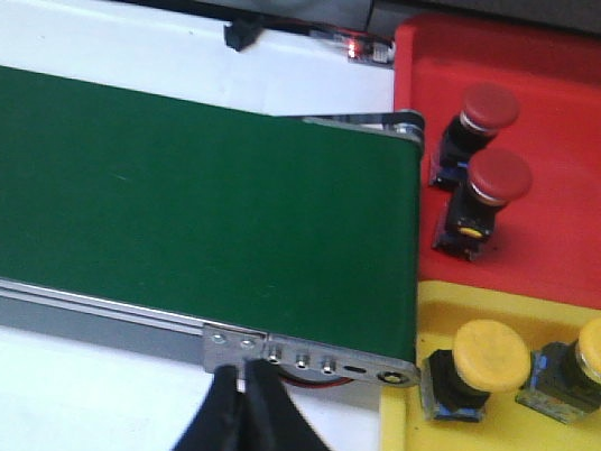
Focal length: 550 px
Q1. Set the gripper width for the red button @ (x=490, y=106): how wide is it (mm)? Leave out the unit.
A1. 35

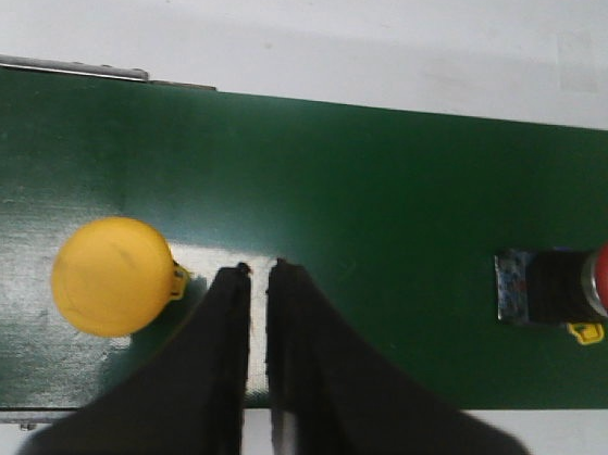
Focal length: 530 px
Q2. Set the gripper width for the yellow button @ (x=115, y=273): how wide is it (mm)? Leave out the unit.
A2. 37

